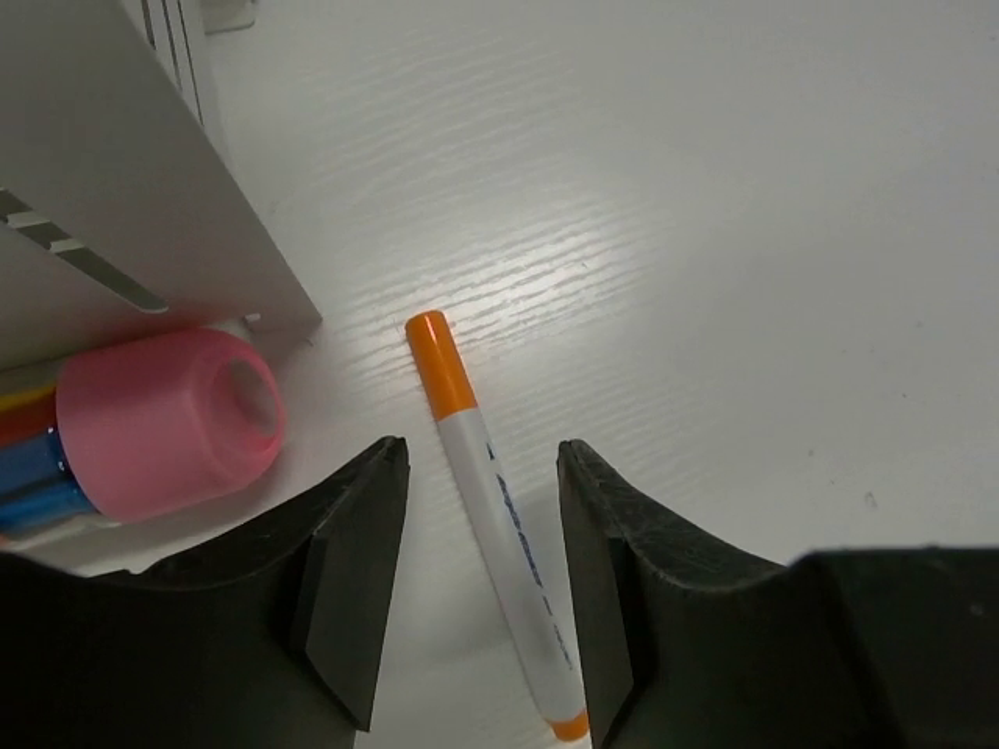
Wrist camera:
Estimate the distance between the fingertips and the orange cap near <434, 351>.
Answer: The gap is 38 millimeters.
